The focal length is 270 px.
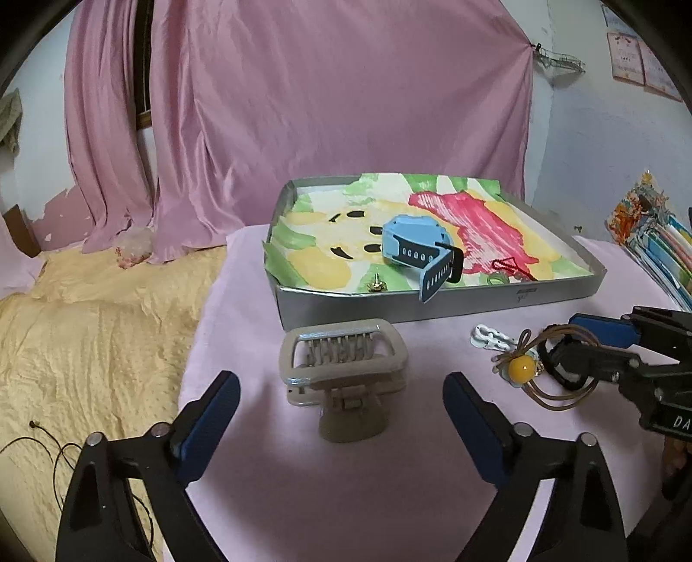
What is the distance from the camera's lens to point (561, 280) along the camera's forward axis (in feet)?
0.554

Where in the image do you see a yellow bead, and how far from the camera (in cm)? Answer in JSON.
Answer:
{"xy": [521, 368], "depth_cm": 12.7}

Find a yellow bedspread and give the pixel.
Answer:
[87,324]

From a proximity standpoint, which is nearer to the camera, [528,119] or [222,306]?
[222,306]

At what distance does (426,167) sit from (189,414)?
1084 mm

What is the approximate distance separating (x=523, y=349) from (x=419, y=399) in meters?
0.072

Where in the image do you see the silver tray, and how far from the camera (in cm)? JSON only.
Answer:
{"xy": [432, 309], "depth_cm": 17.2}

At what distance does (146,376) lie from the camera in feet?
1.330

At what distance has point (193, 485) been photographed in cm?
9.2

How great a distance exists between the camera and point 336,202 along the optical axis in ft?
1.074

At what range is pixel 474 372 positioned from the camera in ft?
0.490

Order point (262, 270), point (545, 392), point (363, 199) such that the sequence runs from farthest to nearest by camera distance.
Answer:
point (363, 199) > point (262, 270) > point (545, 392)

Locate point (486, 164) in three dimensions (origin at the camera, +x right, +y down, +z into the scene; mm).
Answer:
(614, -584, 909)

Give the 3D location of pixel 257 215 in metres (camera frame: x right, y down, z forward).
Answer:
(-0.263, -0.268, 0.769)

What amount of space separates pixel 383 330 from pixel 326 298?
0.037m

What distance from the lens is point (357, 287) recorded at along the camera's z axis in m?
0.205

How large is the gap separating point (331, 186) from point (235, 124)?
0.653m

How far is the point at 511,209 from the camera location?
345mm

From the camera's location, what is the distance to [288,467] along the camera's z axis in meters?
0.107

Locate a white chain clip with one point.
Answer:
(491, 337)

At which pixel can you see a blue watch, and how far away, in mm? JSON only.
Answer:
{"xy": [414, 250], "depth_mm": 182}

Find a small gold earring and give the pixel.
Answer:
(376,285)

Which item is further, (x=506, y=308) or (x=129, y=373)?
(x=129, y=373)
